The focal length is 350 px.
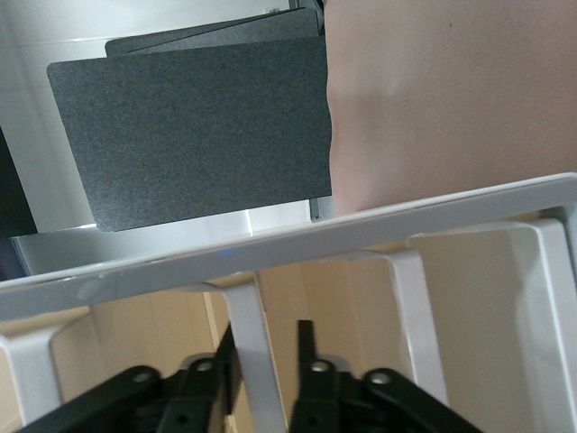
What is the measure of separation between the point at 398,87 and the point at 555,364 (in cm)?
24.2

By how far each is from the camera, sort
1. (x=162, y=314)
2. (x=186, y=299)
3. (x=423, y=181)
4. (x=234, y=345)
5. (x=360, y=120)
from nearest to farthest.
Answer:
(x=234, y=345)
(x=162, y=314)
(x=186, y=299)
(x=423, y=181)
(x=360, y=120)

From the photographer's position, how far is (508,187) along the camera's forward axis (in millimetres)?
140

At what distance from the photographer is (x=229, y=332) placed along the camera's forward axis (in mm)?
146

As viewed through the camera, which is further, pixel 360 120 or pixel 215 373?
pixel 360 120

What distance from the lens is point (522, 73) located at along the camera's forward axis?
0.589 ft

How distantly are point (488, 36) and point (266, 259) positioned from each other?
0.18m

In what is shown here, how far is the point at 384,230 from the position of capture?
13.2 centimetres

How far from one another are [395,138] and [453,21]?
0.392 feet

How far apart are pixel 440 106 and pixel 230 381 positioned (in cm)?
23.0

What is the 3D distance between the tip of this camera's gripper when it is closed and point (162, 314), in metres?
0.09

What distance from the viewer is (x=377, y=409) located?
10.5 cm

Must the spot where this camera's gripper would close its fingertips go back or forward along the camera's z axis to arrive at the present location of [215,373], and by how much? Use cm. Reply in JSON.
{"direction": "back", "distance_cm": 4.9}

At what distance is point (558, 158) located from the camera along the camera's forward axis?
167mm

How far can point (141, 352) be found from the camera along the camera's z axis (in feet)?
0.59

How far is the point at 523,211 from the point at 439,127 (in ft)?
0.45

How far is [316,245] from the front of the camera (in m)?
0.13

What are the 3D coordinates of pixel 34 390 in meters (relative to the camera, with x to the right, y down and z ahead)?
(-0.081, 0.053, 0.109)

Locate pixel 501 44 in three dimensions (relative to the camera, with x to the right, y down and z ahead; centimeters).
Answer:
(11.5, -9.6, 19.0)

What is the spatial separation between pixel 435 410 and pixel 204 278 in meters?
0.08

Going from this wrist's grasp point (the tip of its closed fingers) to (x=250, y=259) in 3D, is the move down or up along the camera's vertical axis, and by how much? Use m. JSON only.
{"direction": "up", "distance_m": 0.048}

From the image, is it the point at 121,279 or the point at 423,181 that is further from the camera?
the point at 423,181

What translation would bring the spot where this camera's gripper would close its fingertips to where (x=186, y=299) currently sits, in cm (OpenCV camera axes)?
(-6.6, -0.5, 8.9)

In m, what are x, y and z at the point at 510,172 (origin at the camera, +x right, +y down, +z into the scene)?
(0.125, -0.027, 0.198)

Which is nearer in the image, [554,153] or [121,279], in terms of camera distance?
[121,279]

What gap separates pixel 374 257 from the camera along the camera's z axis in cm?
14.8

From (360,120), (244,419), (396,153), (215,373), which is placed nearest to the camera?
(215,373)
